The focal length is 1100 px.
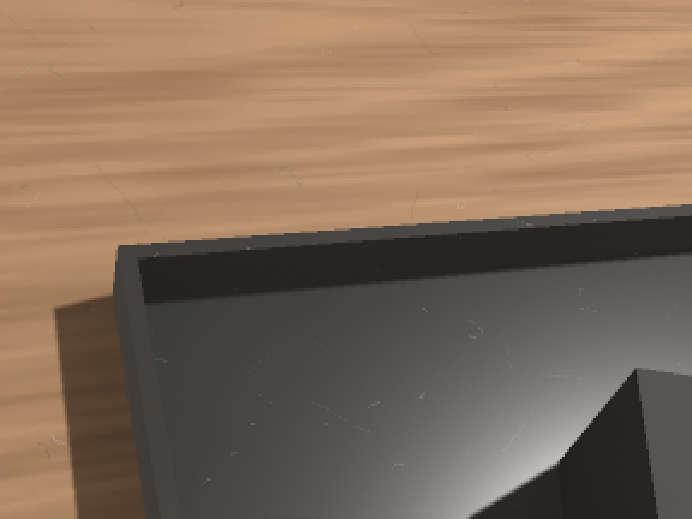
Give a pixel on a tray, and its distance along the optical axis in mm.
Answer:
(512,359), 263 mm

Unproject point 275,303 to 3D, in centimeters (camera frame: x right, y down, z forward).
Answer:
(-1.6, 1.0, 25.8)

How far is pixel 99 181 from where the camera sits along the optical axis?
0.889 ft

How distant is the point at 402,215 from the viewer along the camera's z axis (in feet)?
0.938

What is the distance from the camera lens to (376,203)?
28.6 cm

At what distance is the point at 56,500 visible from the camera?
0.224 metres

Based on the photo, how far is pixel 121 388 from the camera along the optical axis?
0.241 metres

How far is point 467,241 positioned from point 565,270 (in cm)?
3.3

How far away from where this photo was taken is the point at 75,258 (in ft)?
0.843

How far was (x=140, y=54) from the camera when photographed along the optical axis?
29.9 cm

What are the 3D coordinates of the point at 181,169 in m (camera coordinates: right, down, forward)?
(-0.041, -0.023, 0.279)

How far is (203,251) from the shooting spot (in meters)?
0.243
